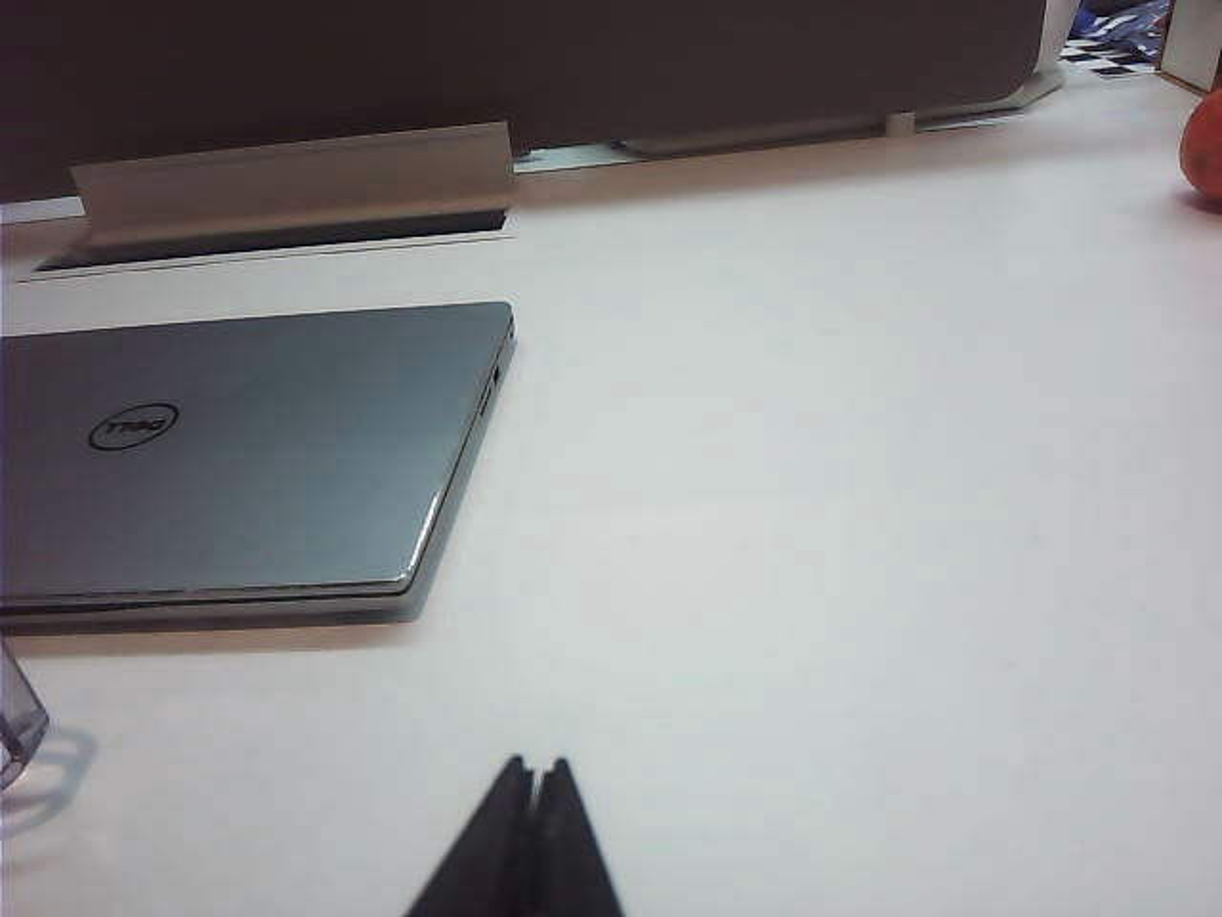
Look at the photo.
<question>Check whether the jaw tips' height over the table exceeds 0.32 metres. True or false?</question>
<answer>False.</answer>
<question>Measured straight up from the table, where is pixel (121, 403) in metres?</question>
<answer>0.022 metres.</answer>
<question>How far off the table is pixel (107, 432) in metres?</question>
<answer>0.022 metres.</answer>
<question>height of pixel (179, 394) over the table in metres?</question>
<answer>0.022 metres.</answer>
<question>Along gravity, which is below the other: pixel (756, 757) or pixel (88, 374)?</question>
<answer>Pixel (756, 757).</answer>
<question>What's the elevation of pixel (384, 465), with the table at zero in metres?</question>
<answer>0.021 metres.</answer>
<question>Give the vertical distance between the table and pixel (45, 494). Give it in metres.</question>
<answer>0.021 metres.</answer>
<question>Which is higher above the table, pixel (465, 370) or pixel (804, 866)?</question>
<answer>Pixel (465, 370).</answer>
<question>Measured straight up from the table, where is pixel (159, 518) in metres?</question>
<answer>0.021 metres.</answer>
